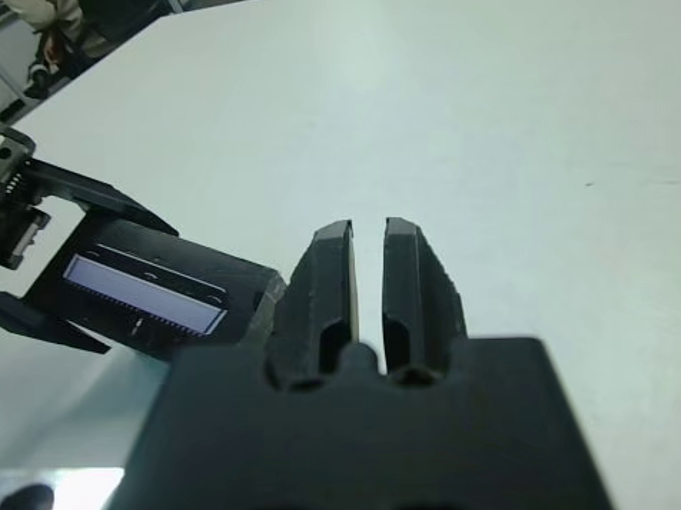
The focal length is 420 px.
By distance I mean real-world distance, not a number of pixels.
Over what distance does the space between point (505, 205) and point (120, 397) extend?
9.76 inches

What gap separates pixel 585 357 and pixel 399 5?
47.7 cm

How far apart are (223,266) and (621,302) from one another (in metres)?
0.19

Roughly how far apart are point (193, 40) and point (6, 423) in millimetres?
614

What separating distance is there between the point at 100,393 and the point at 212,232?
0.13 m

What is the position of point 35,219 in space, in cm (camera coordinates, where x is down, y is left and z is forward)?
(-2.0, 16.9, 24.6)

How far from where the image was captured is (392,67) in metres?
0.40

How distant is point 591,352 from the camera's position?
17.3 cm

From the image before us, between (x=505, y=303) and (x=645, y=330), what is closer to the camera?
(x=645, y=330)

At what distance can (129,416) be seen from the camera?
0.789 ft

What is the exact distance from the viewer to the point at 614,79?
0.913 ft

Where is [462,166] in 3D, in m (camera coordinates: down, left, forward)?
(-0.059, -0.081, 0.277)

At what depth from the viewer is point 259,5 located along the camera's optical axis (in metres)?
0.70

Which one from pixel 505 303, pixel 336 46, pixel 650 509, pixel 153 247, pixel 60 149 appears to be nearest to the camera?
pixel 650 509

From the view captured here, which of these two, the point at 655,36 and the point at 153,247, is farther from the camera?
the point at 655,36

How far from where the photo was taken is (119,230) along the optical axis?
23.9 cm

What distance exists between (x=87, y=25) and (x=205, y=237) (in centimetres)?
220.5

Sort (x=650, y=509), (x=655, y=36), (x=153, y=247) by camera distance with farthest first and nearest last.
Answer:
(x=655, y=36)
(x=153, y=247)
(x=650, y=509)

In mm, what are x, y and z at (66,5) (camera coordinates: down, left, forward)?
(-1112, 1213, 1927)

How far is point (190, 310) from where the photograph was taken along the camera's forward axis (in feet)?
0.71

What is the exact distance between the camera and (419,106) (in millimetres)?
342

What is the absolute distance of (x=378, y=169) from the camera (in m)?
0.31

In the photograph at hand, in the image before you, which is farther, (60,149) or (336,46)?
(60,149)
